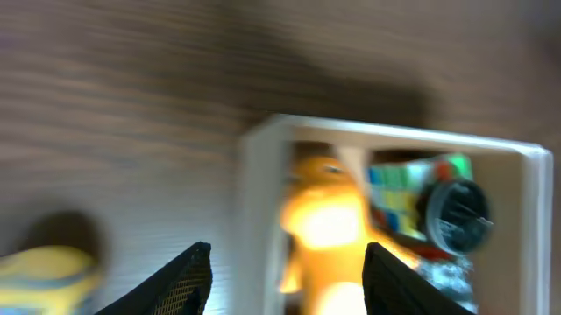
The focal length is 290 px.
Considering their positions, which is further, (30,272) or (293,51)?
(293,51)

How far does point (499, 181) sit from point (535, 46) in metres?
0.25

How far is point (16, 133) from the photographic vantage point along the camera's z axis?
0.18 m

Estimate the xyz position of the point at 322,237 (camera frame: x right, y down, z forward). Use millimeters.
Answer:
(25, 51, 181)

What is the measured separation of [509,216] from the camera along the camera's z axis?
0.648 ft

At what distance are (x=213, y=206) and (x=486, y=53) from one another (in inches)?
13.19

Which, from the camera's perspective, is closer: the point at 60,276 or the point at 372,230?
the point at 60,276

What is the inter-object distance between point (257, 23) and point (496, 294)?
0.28 m

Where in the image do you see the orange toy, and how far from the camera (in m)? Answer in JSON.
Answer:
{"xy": [326, 218], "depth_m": 0.179}

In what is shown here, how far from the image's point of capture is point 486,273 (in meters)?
0.21

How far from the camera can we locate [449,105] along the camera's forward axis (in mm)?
295

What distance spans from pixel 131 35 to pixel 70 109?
67 millimetres

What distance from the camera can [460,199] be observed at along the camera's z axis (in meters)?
0.19

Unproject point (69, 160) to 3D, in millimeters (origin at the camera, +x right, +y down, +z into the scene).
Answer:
(-144, 2, 190)

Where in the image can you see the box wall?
(261, 175)

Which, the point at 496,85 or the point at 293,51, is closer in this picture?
the point at 293,51

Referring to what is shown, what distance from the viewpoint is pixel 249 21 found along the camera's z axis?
0.759 ft

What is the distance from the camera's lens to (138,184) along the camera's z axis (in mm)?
203

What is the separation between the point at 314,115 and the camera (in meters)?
0.25
